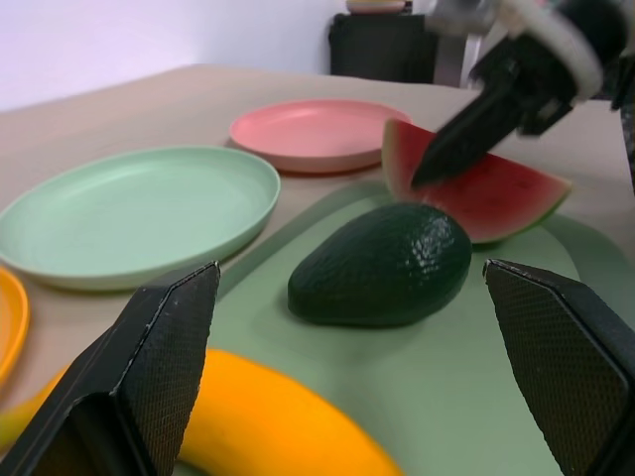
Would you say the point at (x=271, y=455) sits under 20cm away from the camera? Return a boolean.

true

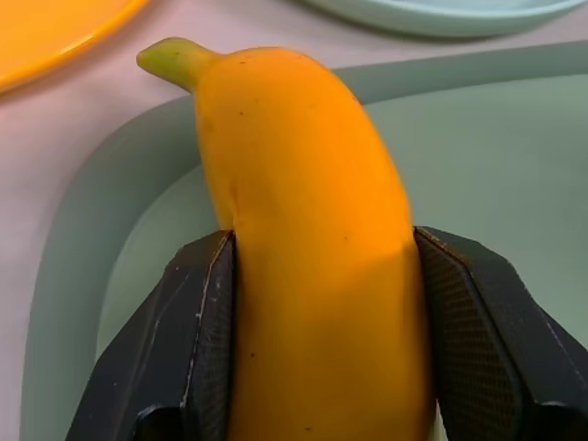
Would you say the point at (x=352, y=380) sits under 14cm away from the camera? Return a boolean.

true

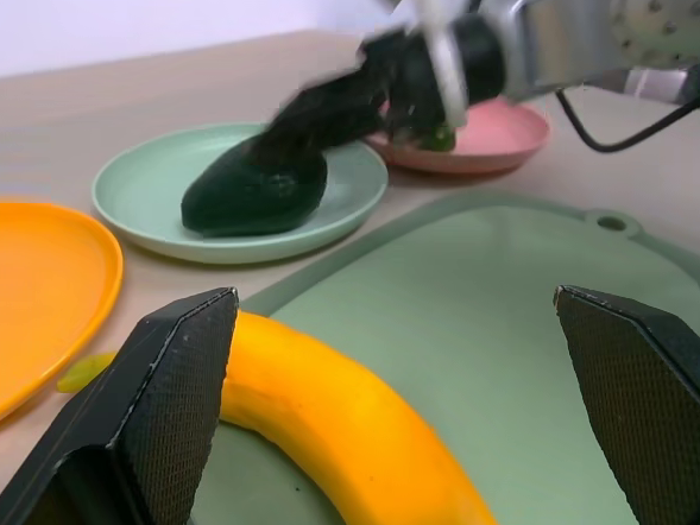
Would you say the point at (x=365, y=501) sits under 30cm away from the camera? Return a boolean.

true

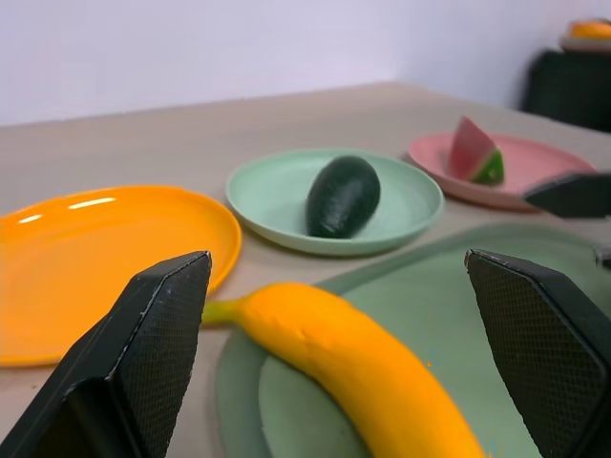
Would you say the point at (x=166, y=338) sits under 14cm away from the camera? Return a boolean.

true

